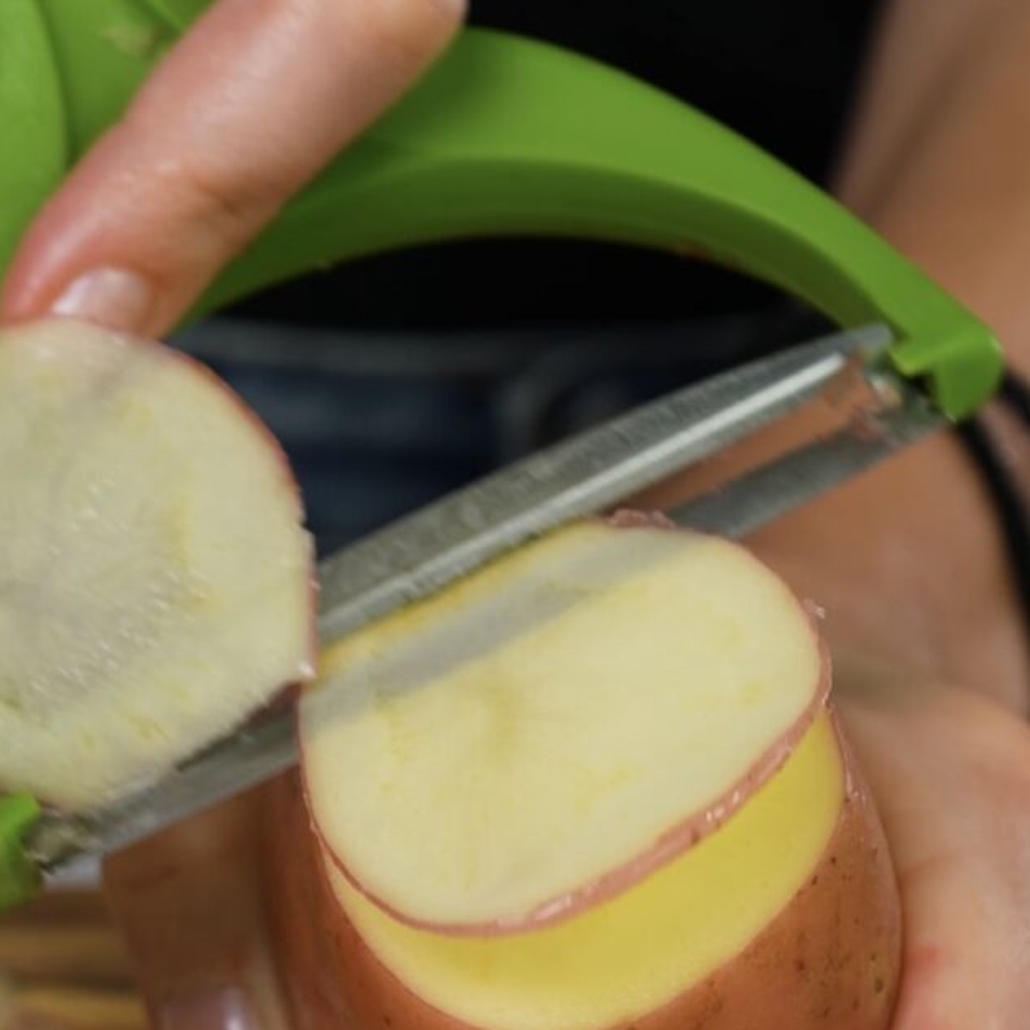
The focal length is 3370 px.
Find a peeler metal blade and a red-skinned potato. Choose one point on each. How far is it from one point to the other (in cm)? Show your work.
Peeler metal blade: at (551, 506), depth ≈ 33.0 cm
Red-skinned potato: at (610, 958), depth ≈ 31.4 cm
Gap in the image plane ≈ 4.3 cm
Depth gap = 33.0 - 31.4 = 1.6 cm
Straight-line distance = √(gap in the image plane² + depth gap²) = √(4.3² + 1.6²) = 4.6 cm
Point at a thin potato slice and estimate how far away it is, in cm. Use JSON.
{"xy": [46, 570], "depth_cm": 32.4}
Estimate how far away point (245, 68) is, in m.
0.322
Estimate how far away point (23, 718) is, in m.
0.321
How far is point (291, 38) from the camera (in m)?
0.322
